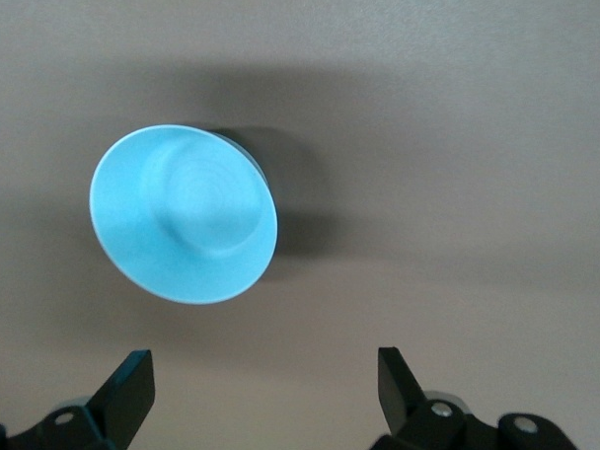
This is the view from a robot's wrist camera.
In 3D, how far are the fingertips from the blue bowl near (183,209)?
15.6cm
